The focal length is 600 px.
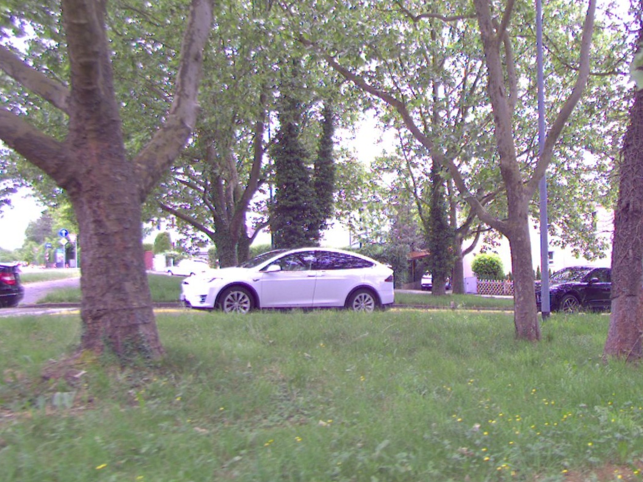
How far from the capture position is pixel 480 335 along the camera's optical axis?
10121 mm

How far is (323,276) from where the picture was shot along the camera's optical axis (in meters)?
13.9

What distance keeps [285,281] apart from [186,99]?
6.53 meters

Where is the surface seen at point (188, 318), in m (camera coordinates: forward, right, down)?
(10.10, -2.13, 1.21)

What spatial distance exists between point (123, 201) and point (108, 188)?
22 cm

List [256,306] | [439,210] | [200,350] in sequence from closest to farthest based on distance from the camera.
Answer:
[200,350]
[256,306]
[439,210]

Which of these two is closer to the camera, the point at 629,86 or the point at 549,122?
the point at 629,86

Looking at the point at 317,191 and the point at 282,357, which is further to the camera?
the point at 317,191

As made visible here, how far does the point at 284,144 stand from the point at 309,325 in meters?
20.1

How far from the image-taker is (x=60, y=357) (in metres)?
6.37

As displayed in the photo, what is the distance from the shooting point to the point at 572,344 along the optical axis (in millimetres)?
8978

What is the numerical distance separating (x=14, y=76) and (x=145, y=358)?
3.35 m

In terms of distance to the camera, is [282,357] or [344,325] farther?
[344,325]

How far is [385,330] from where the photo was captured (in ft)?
31.6

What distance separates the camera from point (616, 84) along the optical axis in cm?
290

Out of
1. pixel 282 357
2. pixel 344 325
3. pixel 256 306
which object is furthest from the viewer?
pixel 256 306

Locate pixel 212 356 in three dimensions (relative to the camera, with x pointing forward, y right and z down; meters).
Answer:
(6.82, -1.18, 1.23)

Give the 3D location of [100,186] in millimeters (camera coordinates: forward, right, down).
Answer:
(6336, -2171, -521)

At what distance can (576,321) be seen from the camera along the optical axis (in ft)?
38.5

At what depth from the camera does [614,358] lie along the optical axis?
23.4 ft

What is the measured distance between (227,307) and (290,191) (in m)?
18.1

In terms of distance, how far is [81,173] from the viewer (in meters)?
6.35

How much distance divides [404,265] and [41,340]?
4236 centimetres
